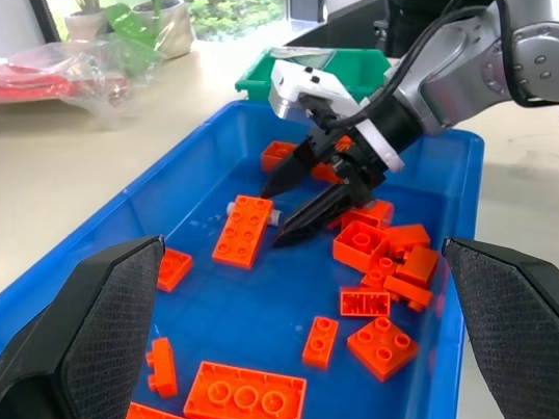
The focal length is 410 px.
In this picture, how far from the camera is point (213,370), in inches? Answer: approx. 8.6in
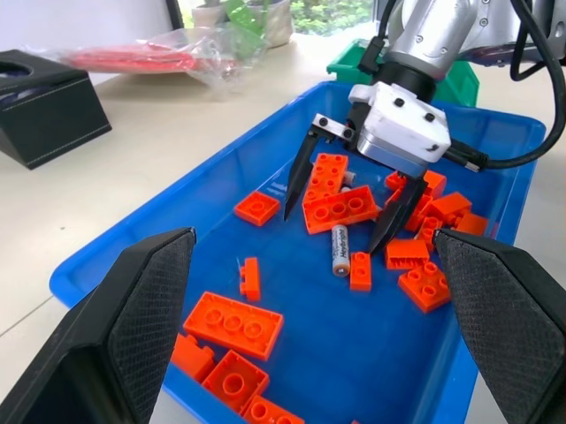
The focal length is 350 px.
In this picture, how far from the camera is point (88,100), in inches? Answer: approx. 17.7in
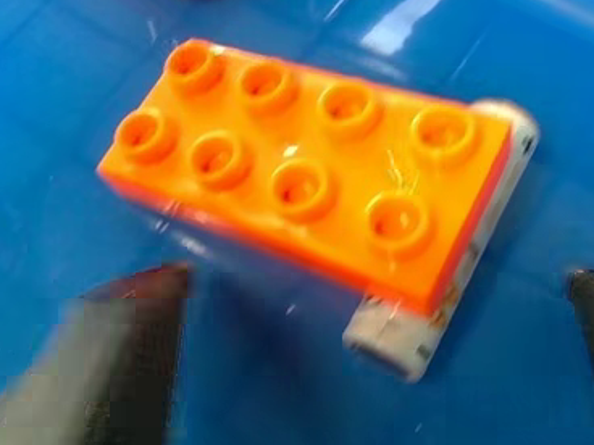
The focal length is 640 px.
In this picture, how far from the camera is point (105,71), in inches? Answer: approx. 5.1in
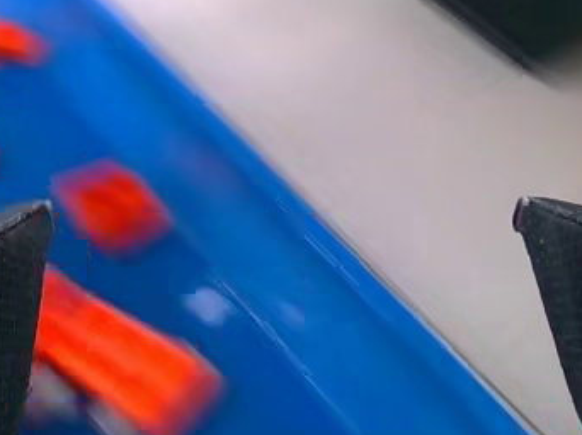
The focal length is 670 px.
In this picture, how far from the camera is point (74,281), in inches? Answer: approx. 9.7in
